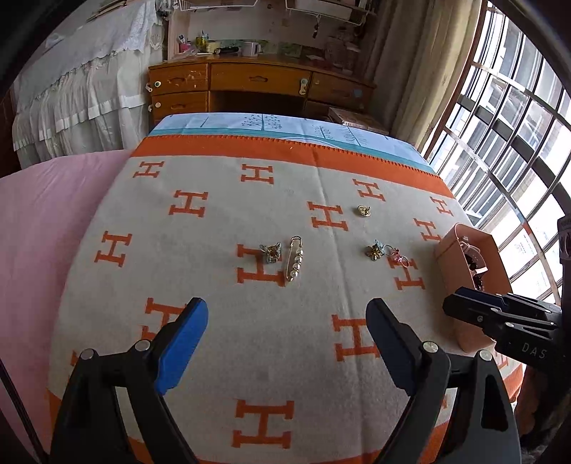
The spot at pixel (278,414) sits 13.4 cm from the camera.
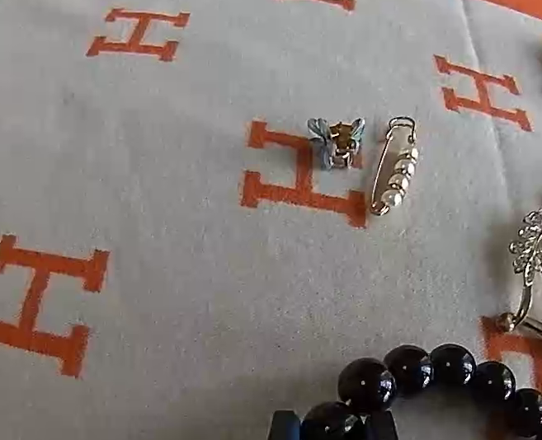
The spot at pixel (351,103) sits 21.7 cm from the camera.
